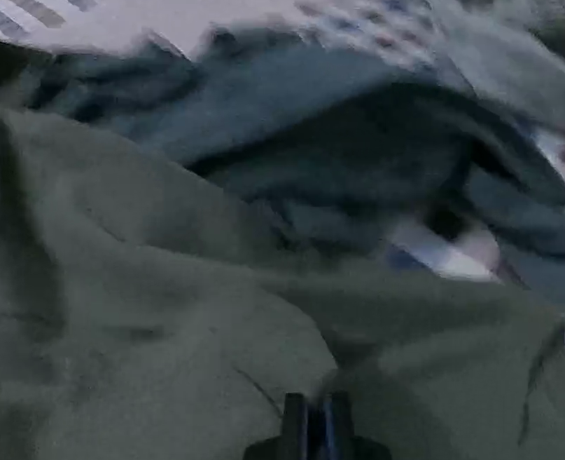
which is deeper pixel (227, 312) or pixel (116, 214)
Pixel (116, 214).
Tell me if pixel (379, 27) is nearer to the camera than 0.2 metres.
No.
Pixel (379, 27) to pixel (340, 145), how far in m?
0.261 metres.
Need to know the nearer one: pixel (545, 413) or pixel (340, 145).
Pixel (545, 413).
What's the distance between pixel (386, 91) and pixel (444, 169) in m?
0.060 metres.
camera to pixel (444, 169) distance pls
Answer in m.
0.237 metres.
